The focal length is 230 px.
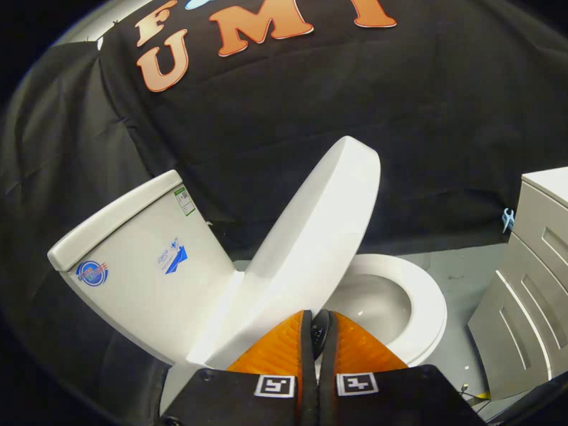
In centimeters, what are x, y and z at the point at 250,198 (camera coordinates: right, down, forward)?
(-17.5, -8.7, 120.0)

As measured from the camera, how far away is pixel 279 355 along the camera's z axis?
9.0 cm

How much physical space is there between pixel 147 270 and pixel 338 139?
85.0cm

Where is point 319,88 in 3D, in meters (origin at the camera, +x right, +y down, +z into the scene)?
(0.121, -0.564, 0.792)

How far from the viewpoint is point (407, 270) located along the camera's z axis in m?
0.393

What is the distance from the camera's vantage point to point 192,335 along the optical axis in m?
0.418

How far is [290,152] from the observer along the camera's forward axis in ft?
3.253

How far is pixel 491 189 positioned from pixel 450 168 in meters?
0.281

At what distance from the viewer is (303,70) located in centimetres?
76.0

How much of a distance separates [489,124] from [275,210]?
3.785ft

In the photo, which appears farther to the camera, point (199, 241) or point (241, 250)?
point (241, 250)

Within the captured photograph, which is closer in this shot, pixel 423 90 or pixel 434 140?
pixel 423 90

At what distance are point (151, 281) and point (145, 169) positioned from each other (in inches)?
40.07

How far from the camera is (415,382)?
0.171ft

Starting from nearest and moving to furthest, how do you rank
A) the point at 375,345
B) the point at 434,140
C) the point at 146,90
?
1. the point at 375,345
2. the point at 434,140
3. the point at 146,90

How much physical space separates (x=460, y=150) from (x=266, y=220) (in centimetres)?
104.6

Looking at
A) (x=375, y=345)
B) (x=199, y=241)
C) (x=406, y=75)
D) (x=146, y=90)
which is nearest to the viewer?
(x=375, y=345)

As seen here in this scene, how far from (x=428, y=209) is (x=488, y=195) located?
0.344m

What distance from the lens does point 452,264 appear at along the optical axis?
91.2cm

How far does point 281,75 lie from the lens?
791 millimetres

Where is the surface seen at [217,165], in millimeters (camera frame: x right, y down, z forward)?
(-344, -273, 1132)

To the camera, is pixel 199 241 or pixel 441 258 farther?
pixel 441 258

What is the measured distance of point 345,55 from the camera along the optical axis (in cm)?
67.9
